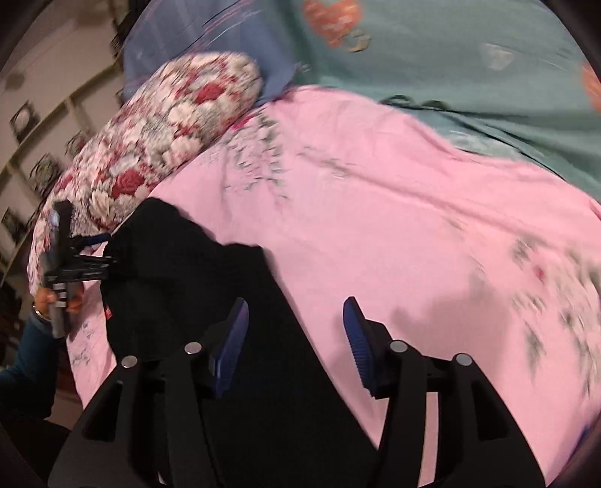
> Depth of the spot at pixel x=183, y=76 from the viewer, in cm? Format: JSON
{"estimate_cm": 43}
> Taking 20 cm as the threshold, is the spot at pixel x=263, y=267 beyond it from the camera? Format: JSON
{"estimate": true}
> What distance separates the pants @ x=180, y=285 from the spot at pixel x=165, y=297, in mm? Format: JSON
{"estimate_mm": 27}
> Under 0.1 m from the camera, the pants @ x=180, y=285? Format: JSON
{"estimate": false}
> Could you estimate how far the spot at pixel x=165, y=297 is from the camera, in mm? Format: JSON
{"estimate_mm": 244}
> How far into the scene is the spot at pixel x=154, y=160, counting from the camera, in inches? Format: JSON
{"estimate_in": 16}
